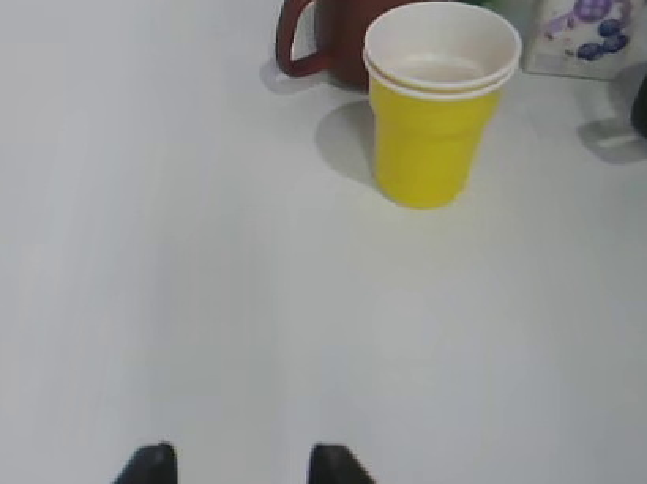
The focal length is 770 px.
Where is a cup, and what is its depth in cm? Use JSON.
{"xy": [433, 131], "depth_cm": 36.7}
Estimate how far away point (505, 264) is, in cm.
37.7
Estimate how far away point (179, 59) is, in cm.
52.1
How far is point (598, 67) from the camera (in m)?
0.47
